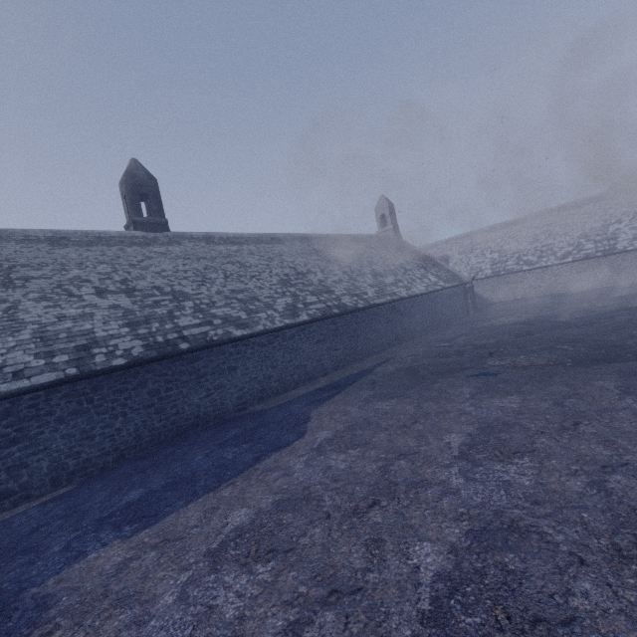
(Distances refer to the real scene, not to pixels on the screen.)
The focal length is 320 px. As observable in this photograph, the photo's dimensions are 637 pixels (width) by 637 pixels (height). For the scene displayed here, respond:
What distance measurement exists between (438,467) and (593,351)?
29.5 ft

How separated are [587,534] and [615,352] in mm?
9319

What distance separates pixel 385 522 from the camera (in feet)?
16.1

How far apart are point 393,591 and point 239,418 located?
8749 millimetres

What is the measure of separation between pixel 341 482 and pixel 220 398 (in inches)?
276

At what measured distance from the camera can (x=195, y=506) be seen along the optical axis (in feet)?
21.1

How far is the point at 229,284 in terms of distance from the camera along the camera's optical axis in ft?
51.1

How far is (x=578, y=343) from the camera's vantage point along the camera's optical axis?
1241 cm

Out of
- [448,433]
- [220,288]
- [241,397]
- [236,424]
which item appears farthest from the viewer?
[220,288]

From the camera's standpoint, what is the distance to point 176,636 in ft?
12.2

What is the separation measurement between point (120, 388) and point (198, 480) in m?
4.29

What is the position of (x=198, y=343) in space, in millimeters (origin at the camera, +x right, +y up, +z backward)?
(-4313, -913, -11453)

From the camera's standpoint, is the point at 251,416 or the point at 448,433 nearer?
the point at 448,433

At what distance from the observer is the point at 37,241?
1348 centimetres

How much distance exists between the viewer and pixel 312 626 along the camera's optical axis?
353 centimetres

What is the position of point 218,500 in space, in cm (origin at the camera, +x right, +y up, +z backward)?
(-203, -369, -646)

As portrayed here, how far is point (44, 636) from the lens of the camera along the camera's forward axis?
4.09 m

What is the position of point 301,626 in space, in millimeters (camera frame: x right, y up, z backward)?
(-194, -3436, -3553)

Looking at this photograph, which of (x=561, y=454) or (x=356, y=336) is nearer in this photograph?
(x=561, y=454)

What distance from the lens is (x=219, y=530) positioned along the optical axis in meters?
5.52

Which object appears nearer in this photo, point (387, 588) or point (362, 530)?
point (387, 588)

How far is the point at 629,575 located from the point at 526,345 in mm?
11870

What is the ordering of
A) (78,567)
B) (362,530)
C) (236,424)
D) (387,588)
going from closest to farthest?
(387,588) < (362,530) < (78,567) < (236,424)
